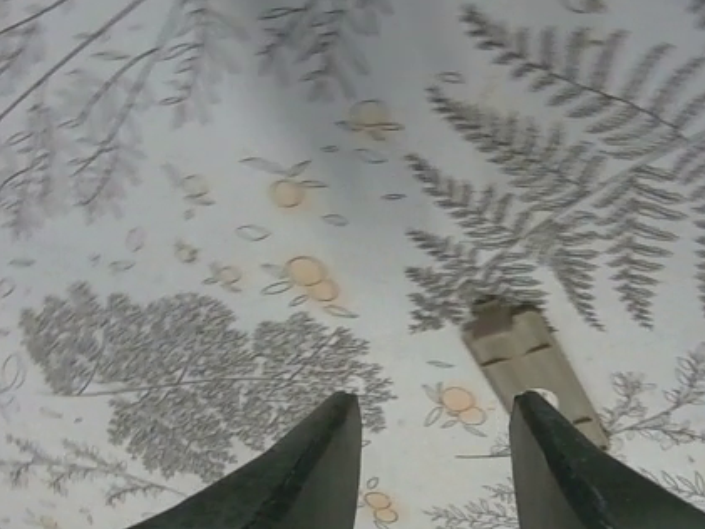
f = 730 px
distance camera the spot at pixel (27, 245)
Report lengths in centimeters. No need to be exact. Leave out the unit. 24
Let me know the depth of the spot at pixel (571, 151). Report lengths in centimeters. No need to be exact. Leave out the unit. 17
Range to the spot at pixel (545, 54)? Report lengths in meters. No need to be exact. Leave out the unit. 0.16
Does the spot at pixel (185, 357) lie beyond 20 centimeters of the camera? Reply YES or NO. YES
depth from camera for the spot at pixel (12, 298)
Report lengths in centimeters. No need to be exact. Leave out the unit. 25
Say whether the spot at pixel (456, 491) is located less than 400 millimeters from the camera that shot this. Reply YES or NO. YES
